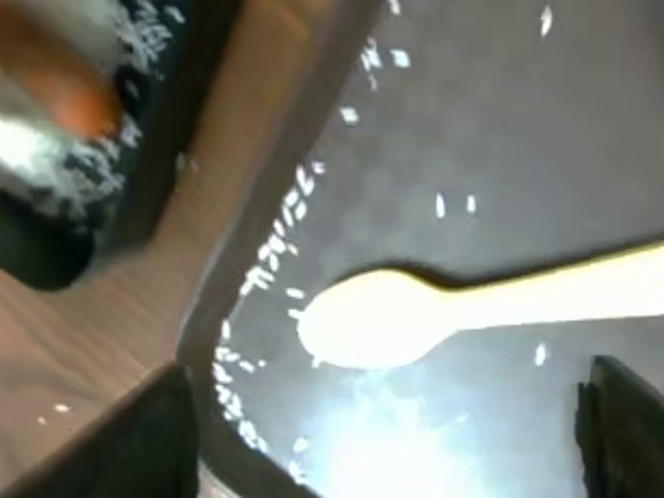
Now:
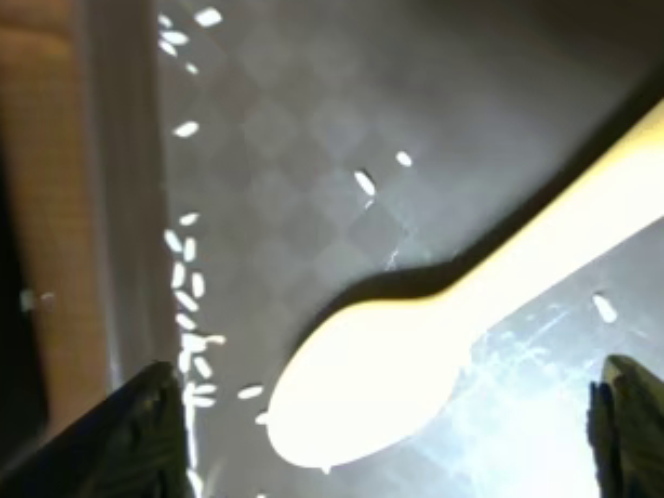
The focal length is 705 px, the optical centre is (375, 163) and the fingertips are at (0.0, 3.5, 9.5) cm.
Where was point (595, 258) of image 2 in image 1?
[550, 322]
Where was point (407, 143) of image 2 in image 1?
[475, 197]
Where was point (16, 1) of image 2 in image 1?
out of view
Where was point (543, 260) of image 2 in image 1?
[516, 306]
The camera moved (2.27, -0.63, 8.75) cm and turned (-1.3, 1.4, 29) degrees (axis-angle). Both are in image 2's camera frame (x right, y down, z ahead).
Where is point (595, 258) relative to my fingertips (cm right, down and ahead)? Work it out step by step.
Same point in image 1: (550, 322)
Lens distortion: small
With the camera's turn undone = (550, 322) rotated by (1.3, -1.4, -29) degrees = (582, 206)
Shift in y = 206 - 258 = -52 px
Pixels from centre = 206 - 163 = 43 px
Depth = (focal length × move down - pixels from centre × move ahead) / shift = (705 × (-0.63) - 43 × 8.75) / (-52) = (-444.15 - 376.25) / (-52) = -820.4 / (-52) = 15.8 cm
Right of the camera = (x - centre x) × depth / focal length = (595 - 375) × 15.8 / 705 = 4.9 cm
Down from the camera = (y - centre y) × depth / focal length = (258 - 163) × 15.8 / 705 = 2.1 cm
From the fingertips = (right, down, depth) - fingertips = (4.9, 2.1, 15.8) - (0.0, 3.5, 9.5) = (4.9, -1.4, 6.3) cm
Between the fingers? no
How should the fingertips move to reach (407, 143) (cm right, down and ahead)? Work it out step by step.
Same point in image 1: (475, 197)
Lens distortion: small
With the camera's turn undone = (475, 197) rotated by (1.3, -1.4, -29) degrees = (458, 133)
Shift in x = 458 - 407 = 51 px
Pixels from centre = 458 - 375 = 83 px
Depth = (focal length × move right - pixels from centre × move ahead) / shift = (705 × 2.27 - 83 × 8.75) / 51 = (1600.35 - 726.25) / 51 = 874.1 / 51 = 17.1 cm
Right of the camera = (x - centre x) × depth / focal length = (407 - 375) × 17.1 / 705 = 0.8 cm
Down from the camera = (y - centre y) × depth / focal length = (143 - 163) × 17.1 / 705 = -0.5 cm
From the fingertips = (right, down, depth) - fingertips = (0.8, -0.5, 17.1) - (0.0, 3.5, 9.5) = (0.8, -4.0, 7.6) cm
Between the fingers? no
